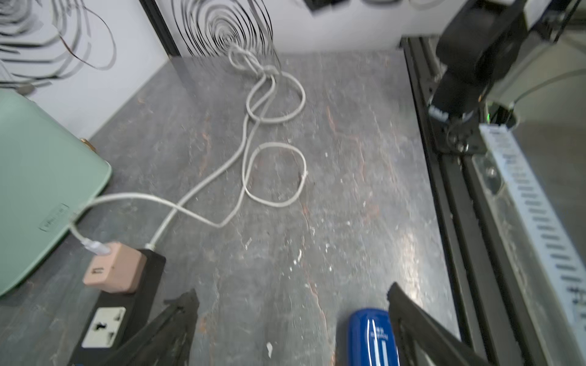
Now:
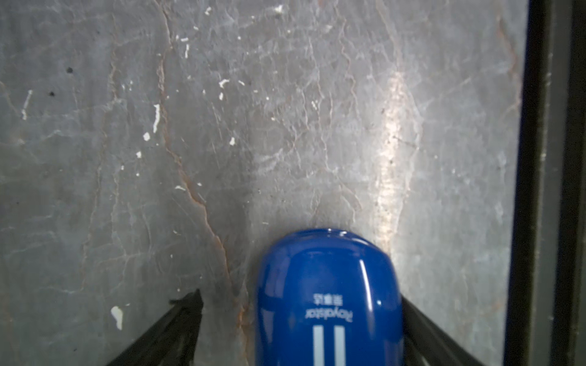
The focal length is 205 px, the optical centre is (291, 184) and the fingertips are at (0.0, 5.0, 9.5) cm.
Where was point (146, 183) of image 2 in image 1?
[292, 282]
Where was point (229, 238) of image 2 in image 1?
[327, 312]
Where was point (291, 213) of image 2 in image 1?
[356, 303]
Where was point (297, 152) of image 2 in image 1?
[357, 277]
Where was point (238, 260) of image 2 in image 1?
[331, 324]
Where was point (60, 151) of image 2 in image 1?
[257, 263]
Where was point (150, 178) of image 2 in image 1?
[294, 280]
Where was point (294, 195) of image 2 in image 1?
[357, 295]
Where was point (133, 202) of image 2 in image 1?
[285, 290]
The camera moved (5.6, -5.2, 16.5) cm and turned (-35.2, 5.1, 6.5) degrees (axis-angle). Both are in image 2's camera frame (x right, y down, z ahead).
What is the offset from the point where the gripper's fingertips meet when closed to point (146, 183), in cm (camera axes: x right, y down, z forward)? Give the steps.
In image 1: (292, 282)
Lens distortion: small
With the camera's turn undone = (292, 282) rotated by (35.2, -5.1, -6.5) degrees = (277, 150)
Disparity in x = 277 - 146 = 131 px
Pixels from centre = 277 - 291 = -14 px
Depth = (focal length * move right - pixels from centre * move ahead) / disparity = (205 * 5.6 - (-14) * 16.5) / 131 = (1148 - (-231)) / 131 = 1379 / 131 = 10.5 cm
Right of the camera = (x - centre x) * depth / focal length = (146 - 291) * 10.5 / 205 = -7.4 cm
Down from the camera = (y - centre y) * depth / focal length = (183 - 184) * 10.5 / 205 = -0.1 cm
Offset = (right, down, depth) - fingertips = (-7.4, -0.1, 10.5) - (0.0, 5.0, 9.5) = (-7.4, -5.1, 1.0) cm
Would the fingertips close on that exact spot? no
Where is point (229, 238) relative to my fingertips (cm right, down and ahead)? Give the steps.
In image 1: (327, 312)
Lens distortion: small
With the camera's turn undone = (327, 312) rotated by (35.2, -5.1, -6.5) degrees = (309, 169)
Disparity in x = 309 - 229 = 80 px
Pixels from centre = 309 - 291 = 18 px
Depth = (focal length * move right - pixels from centre * move ahead) / disparity = (205 * 5.6 - 18 * 16.5) / 80 = (1148 - 297) / 80 = 851 / 80 = 10.6 cm
Right of the camera: about -3.2 cm
Down from the camera: about 2.6 cm
Offset = (right, down, depth) - fingertips = (-3.2, 2.6, 10.6) - (0.0, 5.0, 9.5) = (-3.2, -2.4, 1.1) cm
Would the fingertips close on that exact spot? no
